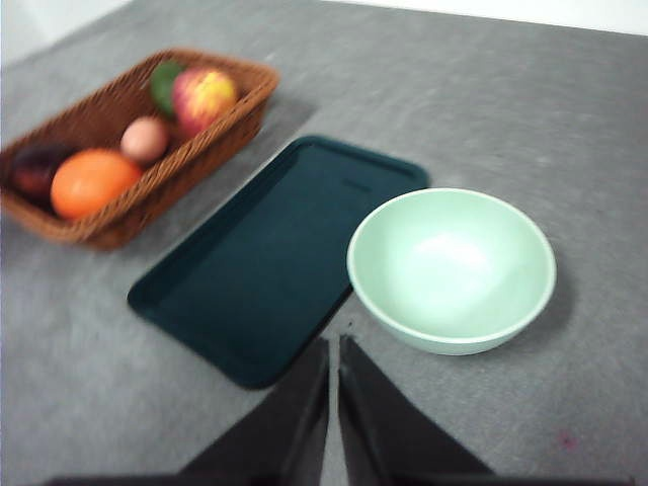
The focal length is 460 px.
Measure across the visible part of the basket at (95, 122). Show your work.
Actual size: about 28.9 cm
Opposite edges: (20, 223), (269, 67)
Size in the image = sqrt((269 - 20)^2 + (223 - 67)^2) = 294 px
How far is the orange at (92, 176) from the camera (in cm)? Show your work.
Actual size: about 7.6 cm
Opposite edges: (53, 206), (122, 155)
Size in the image = sqrt((122 - 53)^2 + (206 - 155)^2) = 86 px
Depth = focal length * actual size / size in the image = 460 * 7.6 / 86 = 40.7 cm
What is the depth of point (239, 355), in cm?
34.2
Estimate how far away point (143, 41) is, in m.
0.759
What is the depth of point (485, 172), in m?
0.448
